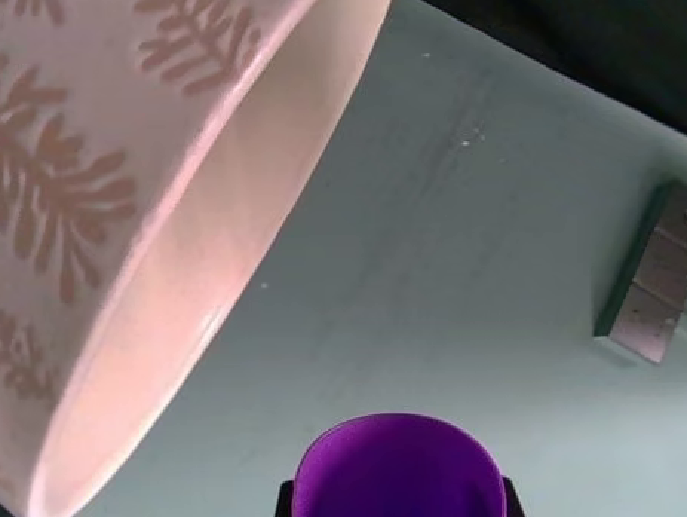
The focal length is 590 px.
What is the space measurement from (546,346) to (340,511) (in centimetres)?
69.1

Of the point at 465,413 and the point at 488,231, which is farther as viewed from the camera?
the point at 488,231

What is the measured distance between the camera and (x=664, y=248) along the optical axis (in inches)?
31.52

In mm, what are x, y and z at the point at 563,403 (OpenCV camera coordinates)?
(298, 197, 777)

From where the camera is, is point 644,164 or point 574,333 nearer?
point 574,333

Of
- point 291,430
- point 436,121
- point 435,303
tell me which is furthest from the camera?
point 436,121

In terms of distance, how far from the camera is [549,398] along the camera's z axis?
775 millimetres

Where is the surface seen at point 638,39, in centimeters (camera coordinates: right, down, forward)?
(39.1, -28.9, 77.3)

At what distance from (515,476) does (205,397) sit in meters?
0.413

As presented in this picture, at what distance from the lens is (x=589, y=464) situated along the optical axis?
2.508 ft

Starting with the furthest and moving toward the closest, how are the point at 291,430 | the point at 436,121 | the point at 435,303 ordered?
the point at 436,121
the point at 435,303
the point at 291,430

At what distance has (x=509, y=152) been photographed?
83.7 cm

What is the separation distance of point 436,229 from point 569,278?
0.202m

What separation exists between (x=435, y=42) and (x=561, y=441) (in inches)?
23.08

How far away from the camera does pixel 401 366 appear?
0.755m

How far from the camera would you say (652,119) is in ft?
2.896

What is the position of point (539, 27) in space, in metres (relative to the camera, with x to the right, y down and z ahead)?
(0.258, -0.304, 0.776)

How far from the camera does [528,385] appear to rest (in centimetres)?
77.5

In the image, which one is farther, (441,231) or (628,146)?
(628,146)

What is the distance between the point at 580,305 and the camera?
808 mm

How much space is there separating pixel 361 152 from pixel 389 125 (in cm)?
5.8

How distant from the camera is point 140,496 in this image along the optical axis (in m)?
0.681

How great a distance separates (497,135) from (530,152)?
5.3 cm
